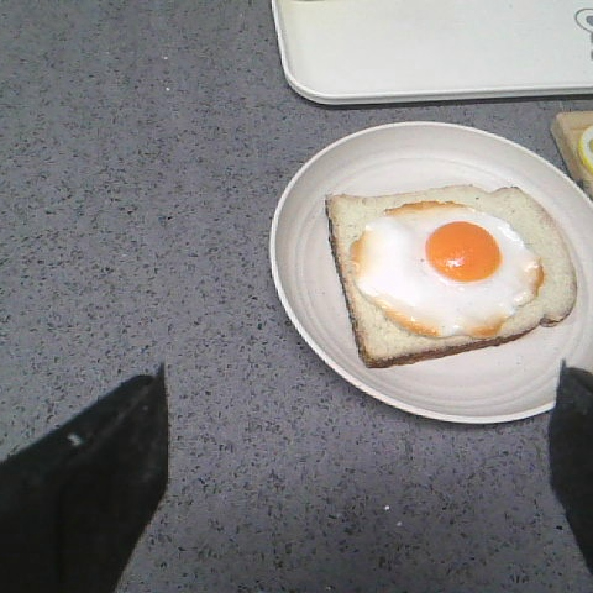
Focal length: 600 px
Question: Tell me the width of the fried egg in the real world. Give it in cm. Digits only.
Answer: 8.9

Question: Depth of the brown-crusted white-bread sandwich from the viewer in cm? Digits only.
Answer: 30.7

